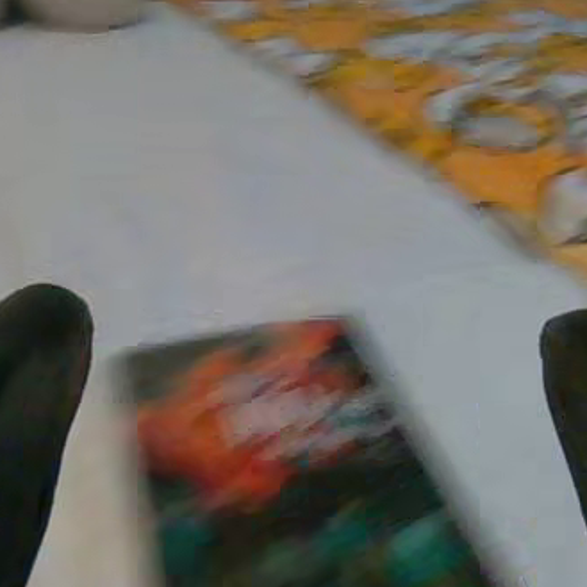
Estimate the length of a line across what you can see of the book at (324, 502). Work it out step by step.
Actual size ≈ 13.4 cm
Opposite edges: (155, 535), (434, 482)
Size in the image = sqrt((434 - 155)^2 + (535 - 482)^2) = 284 px
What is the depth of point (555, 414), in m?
0.103
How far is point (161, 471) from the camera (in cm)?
34.7
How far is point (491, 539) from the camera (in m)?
0.326
